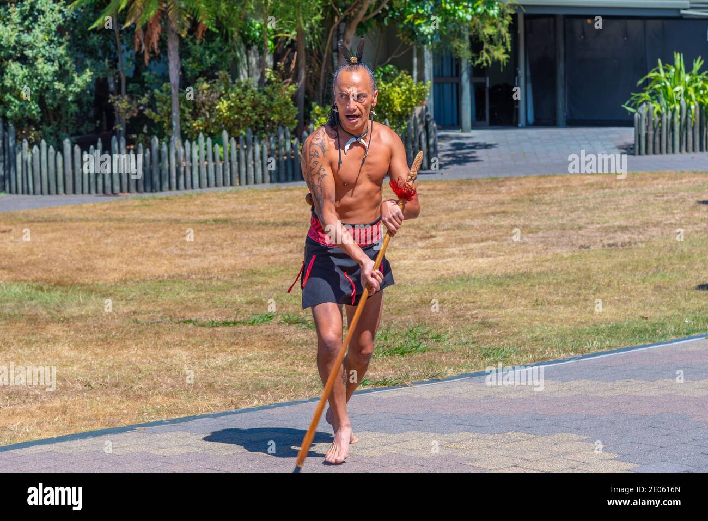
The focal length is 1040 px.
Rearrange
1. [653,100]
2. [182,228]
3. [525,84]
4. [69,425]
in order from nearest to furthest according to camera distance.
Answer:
[69,425] < [182,228] < [653,100] < [525,84]

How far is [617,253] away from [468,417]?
22.9 feet

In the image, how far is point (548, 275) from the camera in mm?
11633

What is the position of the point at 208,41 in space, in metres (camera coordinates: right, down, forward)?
(-3.03, -4.57, 21.64)

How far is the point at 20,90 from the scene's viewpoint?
19.8 meters

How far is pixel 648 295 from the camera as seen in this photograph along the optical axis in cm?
1042

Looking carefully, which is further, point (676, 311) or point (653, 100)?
point (653, 100)

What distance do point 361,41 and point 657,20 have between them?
24109 mm

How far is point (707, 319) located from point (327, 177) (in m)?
5.12

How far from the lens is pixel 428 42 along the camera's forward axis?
70.0 ft

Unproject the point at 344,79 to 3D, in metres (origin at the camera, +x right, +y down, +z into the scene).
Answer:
(-0.05, -0.95, 5.41)

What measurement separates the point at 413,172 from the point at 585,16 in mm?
24131

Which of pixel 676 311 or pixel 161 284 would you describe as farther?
pixel 161 284

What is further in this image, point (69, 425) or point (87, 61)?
point (87, 61)

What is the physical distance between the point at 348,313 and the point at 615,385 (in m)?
2.17

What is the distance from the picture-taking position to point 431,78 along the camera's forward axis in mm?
25328

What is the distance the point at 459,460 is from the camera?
525cm

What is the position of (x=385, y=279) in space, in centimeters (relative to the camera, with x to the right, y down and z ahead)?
(17, 10, 558)

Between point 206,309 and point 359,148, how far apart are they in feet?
17.4

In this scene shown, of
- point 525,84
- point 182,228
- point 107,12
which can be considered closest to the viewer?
point 182,228

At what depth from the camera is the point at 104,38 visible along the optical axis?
21266mm

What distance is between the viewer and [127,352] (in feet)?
28.4

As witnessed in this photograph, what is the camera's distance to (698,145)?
21703 millimetres
